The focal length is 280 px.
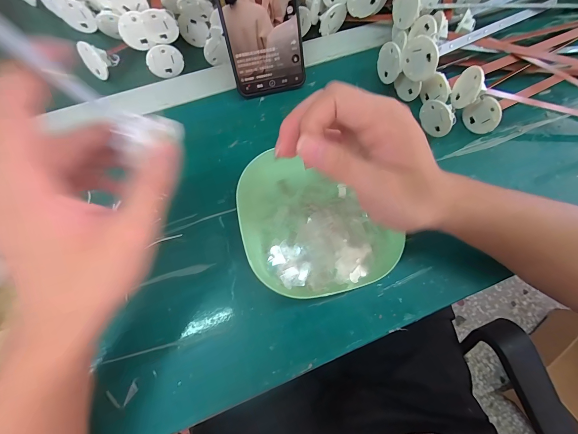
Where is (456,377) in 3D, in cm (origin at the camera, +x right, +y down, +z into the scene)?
(25.8, 24.7, 42.4)

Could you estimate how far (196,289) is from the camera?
25.8cm

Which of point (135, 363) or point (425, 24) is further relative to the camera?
point (425, 24)

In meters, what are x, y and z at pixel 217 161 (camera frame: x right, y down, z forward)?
(-0.075, -0.058, 0.293)

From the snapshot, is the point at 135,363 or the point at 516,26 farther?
the point at 516,26

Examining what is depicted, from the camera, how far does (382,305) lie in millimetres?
256

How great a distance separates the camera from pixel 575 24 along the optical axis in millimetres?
332

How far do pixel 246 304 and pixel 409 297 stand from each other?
0.15 m

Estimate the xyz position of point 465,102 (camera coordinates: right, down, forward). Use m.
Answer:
(0.176, -0.114, 0.273)

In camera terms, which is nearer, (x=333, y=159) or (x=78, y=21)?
(x=333, y=159)

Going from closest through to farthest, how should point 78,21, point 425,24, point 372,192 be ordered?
point 372,192
point 425,24
point 78,21

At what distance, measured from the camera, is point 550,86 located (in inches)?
12.49

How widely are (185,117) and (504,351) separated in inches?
20.79

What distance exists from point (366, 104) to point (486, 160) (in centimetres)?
22.5

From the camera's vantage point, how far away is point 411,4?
0.28 meters

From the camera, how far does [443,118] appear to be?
0.28m

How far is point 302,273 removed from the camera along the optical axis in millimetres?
252

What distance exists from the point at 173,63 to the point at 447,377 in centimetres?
56.7

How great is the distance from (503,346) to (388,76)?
40.8 cm

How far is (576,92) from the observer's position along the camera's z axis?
1.018ft

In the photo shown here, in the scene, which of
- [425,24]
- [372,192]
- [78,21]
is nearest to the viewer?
[372,192]

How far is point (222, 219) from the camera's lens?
27.7cm

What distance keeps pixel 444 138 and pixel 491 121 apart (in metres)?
0.04
